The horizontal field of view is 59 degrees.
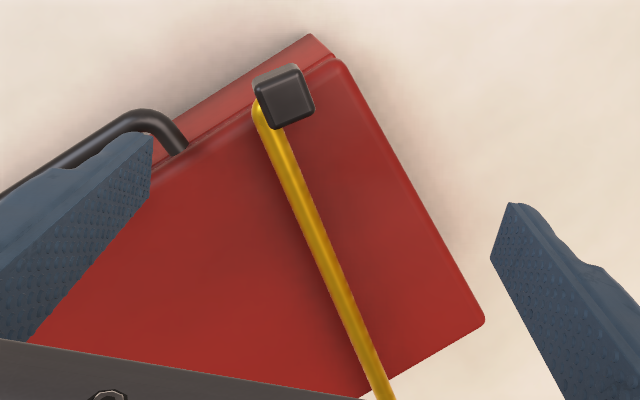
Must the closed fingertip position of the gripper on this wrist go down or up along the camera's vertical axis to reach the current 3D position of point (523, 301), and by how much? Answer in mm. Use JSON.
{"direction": "down", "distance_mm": 32}

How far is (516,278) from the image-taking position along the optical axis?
0.185 metres

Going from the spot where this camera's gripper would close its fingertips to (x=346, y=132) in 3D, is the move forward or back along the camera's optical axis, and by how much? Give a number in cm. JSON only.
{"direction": "forward", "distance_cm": 4.9}

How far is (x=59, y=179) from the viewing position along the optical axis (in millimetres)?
151

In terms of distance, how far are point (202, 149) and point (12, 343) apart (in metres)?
0.180

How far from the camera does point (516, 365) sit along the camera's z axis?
449mm

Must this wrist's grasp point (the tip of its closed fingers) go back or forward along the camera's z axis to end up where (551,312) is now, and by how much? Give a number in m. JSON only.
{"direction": "back", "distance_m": 0.050}

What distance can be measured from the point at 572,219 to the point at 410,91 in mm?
159

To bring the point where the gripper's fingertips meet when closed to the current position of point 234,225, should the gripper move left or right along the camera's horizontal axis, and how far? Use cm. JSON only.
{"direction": "left", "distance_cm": 4.3}

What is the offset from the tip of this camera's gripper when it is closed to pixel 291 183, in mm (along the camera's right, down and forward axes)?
(-14, -6, 28)

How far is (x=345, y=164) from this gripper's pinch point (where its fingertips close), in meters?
0.059

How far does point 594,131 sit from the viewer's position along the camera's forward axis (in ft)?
1.215

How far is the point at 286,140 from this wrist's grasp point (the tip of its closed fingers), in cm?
3.6

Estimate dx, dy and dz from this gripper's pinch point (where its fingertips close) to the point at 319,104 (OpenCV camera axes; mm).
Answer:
(-3, -42, 41)

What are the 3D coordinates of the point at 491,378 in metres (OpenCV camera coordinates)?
(0.136, 0.142, 0.450)

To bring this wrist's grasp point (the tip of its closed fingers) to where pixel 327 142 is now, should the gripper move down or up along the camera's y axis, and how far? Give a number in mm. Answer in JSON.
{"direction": "up", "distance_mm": 26}

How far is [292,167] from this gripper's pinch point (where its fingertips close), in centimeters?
3.2

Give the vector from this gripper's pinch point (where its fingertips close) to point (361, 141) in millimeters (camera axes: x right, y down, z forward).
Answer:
(16, -27, 53)

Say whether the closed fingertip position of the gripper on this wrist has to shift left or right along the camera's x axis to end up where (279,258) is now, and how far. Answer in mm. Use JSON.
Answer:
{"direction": "left", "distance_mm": 23}

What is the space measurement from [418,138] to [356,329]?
0.132m
